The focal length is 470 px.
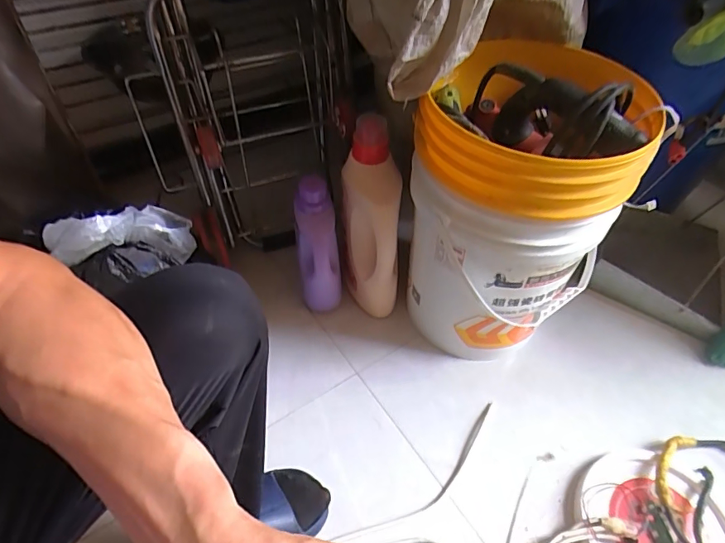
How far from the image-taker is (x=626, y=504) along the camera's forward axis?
69.2 cm

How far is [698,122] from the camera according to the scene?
70.8 cm

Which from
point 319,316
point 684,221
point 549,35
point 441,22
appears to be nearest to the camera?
point 441,22

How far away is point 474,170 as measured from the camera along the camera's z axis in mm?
550

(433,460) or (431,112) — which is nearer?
(431,112)

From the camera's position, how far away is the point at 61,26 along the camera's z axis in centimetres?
76.7

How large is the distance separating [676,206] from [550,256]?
2.060ft

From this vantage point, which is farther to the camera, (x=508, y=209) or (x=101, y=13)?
(x=101, y=13)

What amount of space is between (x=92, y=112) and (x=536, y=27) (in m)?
0.813

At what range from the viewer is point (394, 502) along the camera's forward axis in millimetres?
706

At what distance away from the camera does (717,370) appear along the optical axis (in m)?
0.861

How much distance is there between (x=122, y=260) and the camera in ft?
2.292

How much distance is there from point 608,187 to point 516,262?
0.496 ft

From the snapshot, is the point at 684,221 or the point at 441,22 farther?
the point at 684,221

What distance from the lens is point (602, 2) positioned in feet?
2.502

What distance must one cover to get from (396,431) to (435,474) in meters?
0.092

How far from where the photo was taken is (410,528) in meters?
0.680

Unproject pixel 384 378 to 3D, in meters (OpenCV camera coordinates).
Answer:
(0.040, 0.196, 0.852)

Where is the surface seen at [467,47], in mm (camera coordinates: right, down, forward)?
(124, -264, 550)

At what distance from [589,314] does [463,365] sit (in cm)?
30.2

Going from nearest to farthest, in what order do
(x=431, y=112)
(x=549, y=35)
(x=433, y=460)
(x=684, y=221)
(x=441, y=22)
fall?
(x=441, y=22) → (x=431, y=112) → (x=549, y=35) → (x=433, y=460) → (x=684, y=221)

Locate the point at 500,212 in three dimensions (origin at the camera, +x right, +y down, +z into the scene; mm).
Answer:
(170, -73, 577)

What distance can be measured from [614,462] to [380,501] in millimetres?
374
